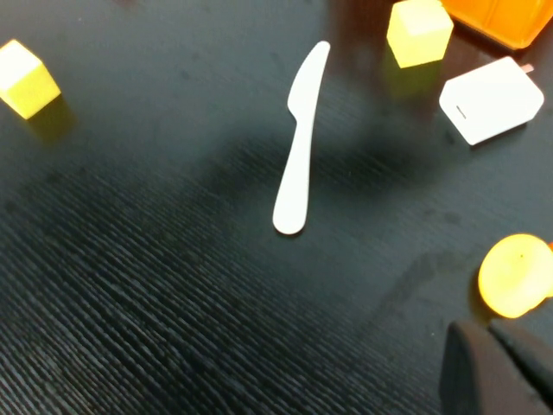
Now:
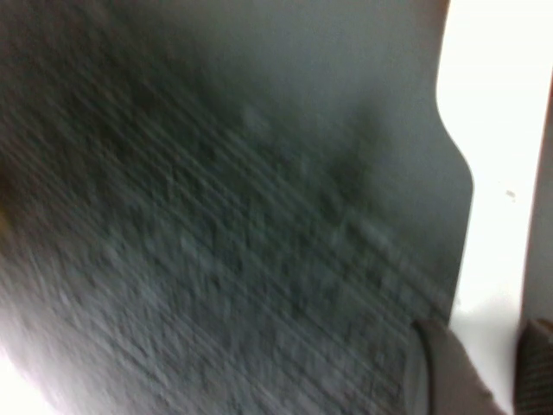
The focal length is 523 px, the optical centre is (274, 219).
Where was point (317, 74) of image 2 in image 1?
[241, 20]
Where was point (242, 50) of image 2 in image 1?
[203, 11]
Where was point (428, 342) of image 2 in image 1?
on the gripper
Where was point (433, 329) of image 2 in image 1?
on the gripper
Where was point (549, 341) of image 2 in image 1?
on the gripper
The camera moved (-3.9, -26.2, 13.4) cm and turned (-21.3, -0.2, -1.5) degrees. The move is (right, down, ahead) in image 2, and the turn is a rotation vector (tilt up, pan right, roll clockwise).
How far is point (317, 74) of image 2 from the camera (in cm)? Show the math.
Match in image 1: (241, 20)
Lens distortion: small
Corrected for the turn = (241, 20) rotated by (21.3, 0.2, 1.5) degrees = (244, -255)
Shift in y = -255 - 74 = -329 px
Pixels from centre = -255 - 219 = -474 px
Depth = (focal length · move down - pixels from centre · move ahead) / shift = (523 · (-26.2) - (-474) · 13.4) / (-329) = (-13702.6 - (-6351.6)) / (-329) = -7351 / (-329) = 22.3 cm
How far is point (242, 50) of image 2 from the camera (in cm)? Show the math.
Match in image 1: (203, 11)
Lens distortion: small
Corrected for the turn = (203, 11) rotated by (21.3, 0.2, 1.5) degrees = (196, -271)
Shift in y = -271 - 50 = -321 px
Pixels from centre = -271 - 219 = -490 px
Depth = (focal length · move down - pixels from centre · move ahead) / shift = (523 · (-26.2) - (-490) · 13.4) / (-321) = (-13702.6 - (-6566)) / (-321) = -7136.6 / (-321) = 22.2 cm
